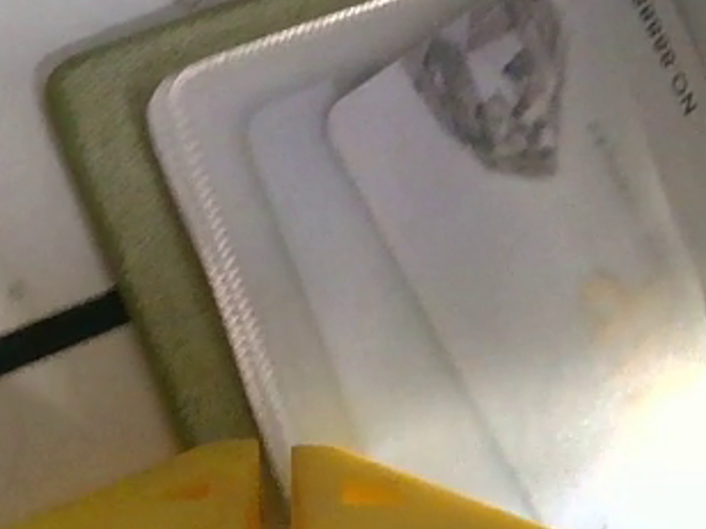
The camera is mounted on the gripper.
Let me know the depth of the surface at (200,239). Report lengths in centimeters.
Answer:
9.3
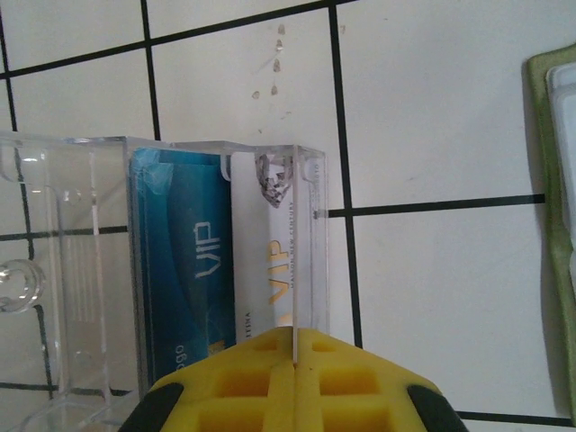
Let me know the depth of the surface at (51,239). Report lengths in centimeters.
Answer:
21.8
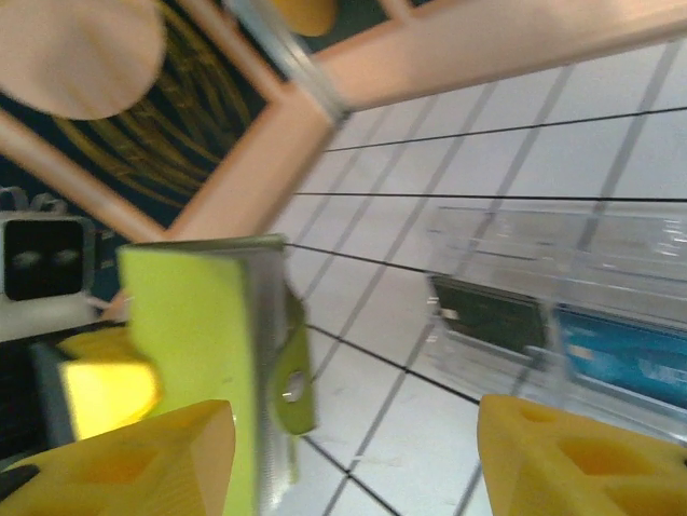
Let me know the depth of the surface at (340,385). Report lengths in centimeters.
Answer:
41.8
